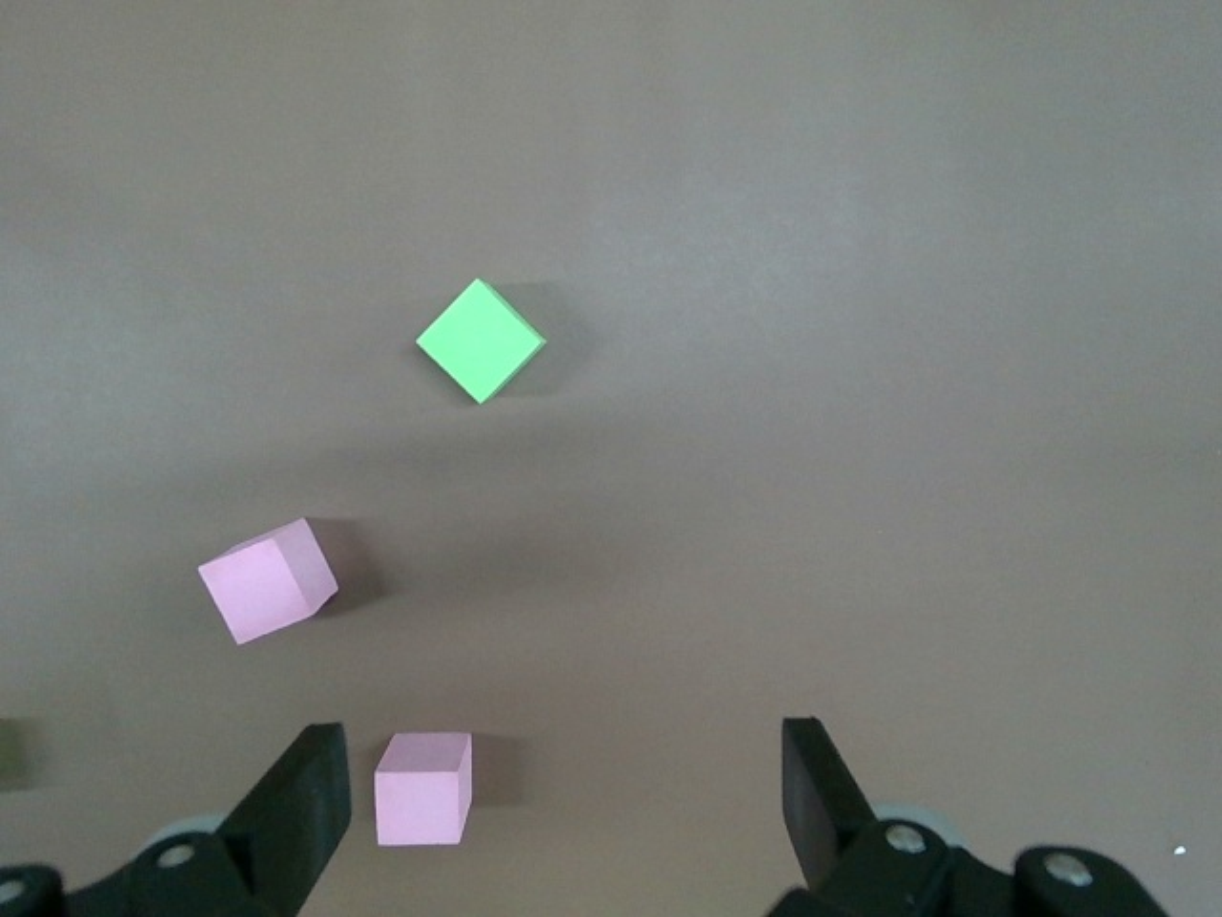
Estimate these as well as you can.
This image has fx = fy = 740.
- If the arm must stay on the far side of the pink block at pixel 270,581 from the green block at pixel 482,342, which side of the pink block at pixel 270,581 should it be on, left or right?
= left
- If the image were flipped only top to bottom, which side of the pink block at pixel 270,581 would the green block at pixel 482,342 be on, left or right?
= right
